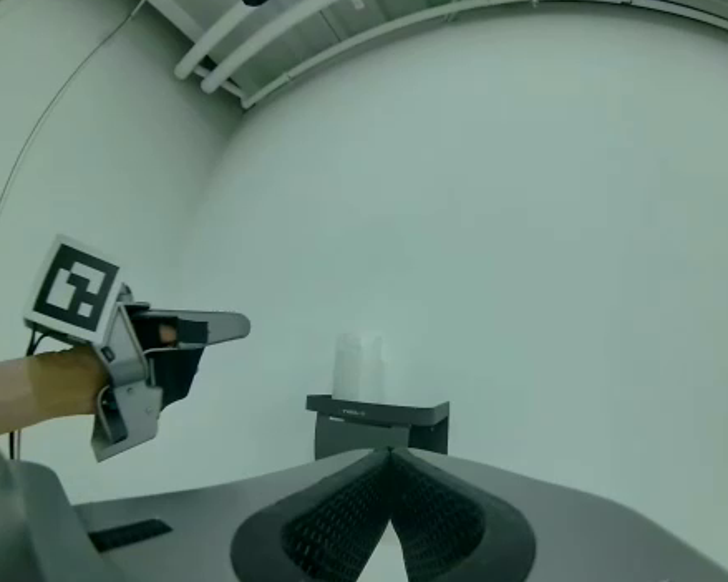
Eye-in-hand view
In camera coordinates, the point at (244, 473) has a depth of 44 centimetres.
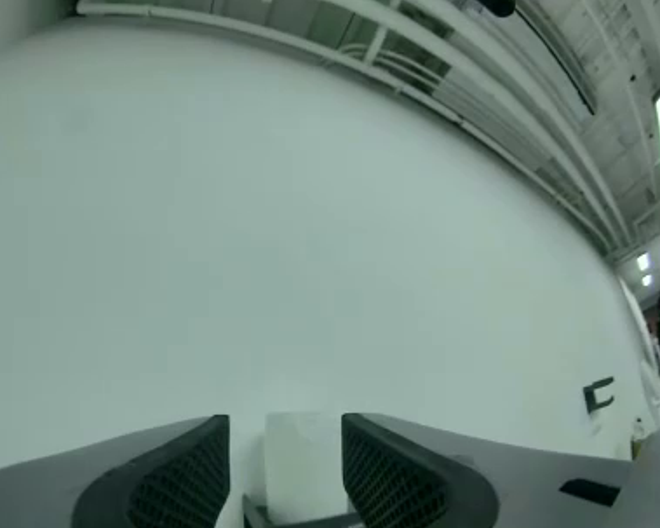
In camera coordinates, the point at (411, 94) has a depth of 120 centimetres.
